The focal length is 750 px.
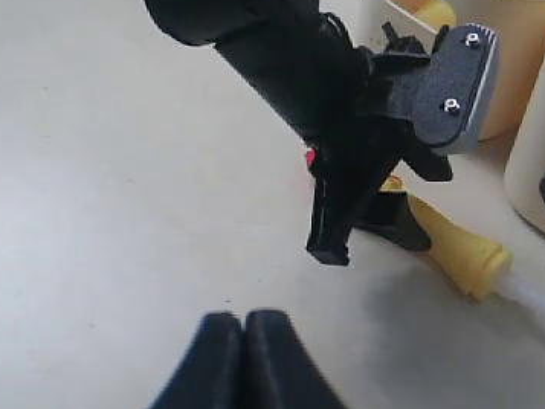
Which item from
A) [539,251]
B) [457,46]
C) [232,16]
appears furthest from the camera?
[539,251]

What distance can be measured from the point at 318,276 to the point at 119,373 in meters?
0.147

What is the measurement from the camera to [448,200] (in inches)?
22.86

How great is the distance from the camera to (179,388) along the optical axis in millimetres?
92

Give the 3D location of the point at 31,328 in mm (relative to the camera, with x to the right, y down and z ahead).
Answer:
(-147, 76, 460)

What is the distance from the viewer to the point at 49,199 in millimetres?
537

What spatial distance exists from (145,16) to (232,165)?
0.741ft

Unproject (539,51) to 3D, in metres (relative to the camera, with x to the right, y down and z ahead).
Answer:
(0.198, -0.114, 0.565)

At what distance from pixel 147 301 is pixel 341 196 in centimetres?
15.2

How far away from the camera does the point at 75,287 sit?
484mm

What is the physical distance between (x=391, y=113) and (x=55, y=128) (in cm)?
31.1

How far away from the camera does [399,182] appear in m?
0.556

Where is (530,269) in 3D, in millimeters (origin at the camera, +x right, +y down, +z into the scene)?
(180, 45, 540)

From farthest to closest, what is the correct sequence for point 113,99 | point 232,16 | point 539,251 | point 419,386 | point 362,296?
point 113,99 > point 539,251 > point 362,296 > point 419,386 > point 232,16

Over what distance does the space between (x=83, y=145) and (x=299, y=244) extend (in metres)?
0.189

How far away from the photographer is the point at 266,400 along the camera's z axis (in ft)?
0.295

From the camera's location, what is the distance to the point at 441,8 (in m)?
0.583

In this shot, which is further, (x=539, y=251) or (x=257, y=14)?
(x=539, y=251)

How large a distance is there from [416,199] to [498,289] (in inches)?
3.17

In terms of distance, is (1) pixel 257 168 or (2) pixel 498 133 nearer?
(1) pixel 257 168

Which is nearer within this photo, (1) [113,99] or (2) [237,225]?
(2) [237,225]

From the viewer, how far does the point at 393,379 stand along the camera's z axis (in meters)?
0.463

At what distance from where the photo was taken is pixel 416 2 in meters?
0.611
